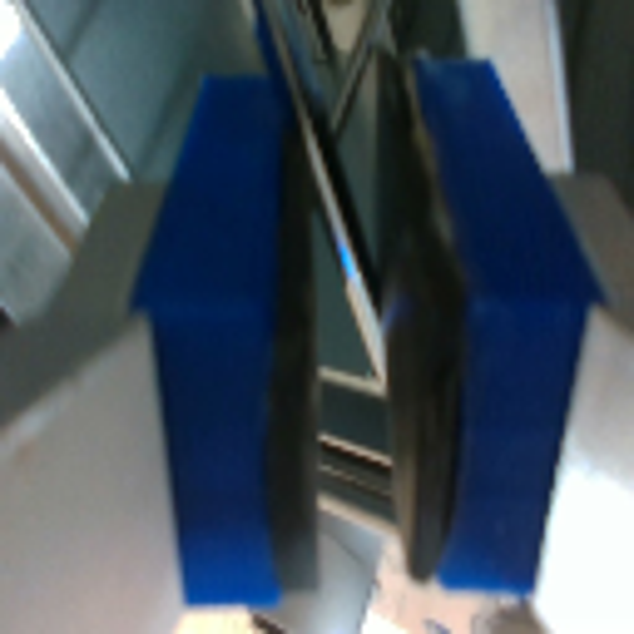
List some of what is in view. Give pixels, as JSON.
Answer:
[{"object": "thin silver handle", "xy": [334, 210]}]

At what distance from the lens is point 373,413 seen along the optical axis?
13.4 cm

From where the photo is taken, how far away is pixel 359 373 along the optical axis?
0.449 feet

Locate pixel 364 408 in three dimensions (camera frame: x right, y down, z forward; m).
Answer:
(0.010, 0.015, 0.135)

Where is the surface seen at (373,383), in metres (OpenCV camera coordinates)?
(0.012, 0.011, 0.135)

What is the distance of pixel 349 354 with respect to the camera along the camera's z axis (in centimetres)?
13.8

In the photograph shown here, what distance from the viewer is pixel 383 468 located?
0.134m

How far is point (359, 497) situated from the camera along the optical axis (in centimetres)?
13.8

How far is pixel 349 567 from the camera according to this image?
158mm

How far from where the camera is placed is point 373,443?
0.434ft

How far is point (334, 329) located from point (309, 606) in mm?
53

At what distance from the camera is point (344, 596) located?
15.7 centimetres
